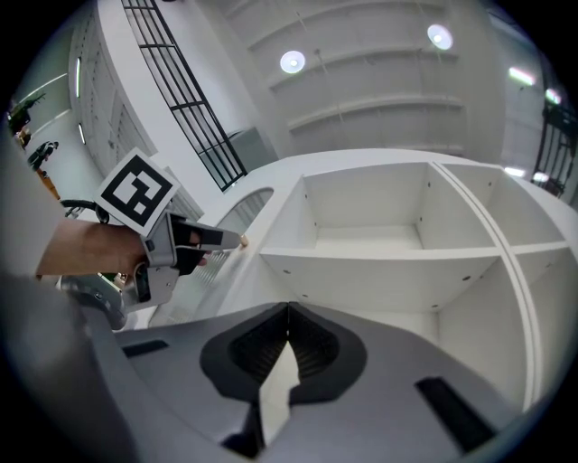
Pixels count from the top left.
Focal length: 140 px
- range to the knob @ <243, 239>: 9.5 inches
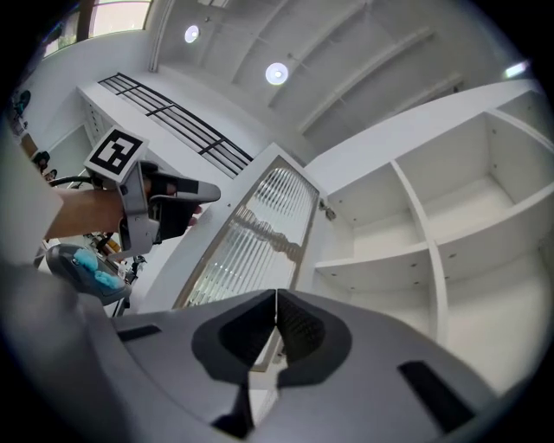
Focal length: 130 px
- range to the surface at <236, 158>: 88.5 inches
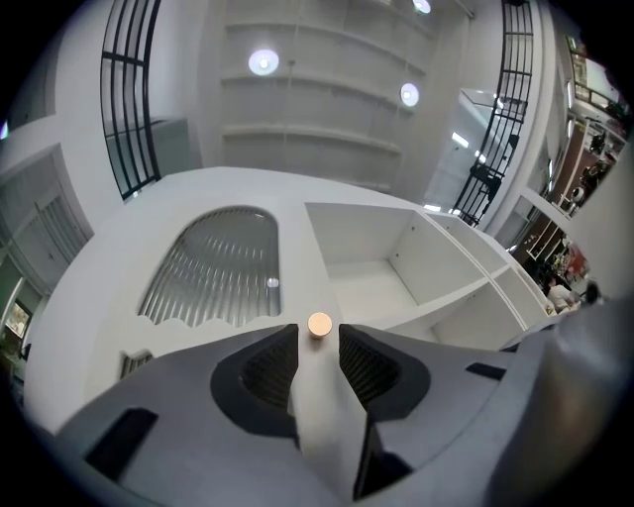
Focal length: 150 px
- range to the surface at <300, 126>: 119.7 inches
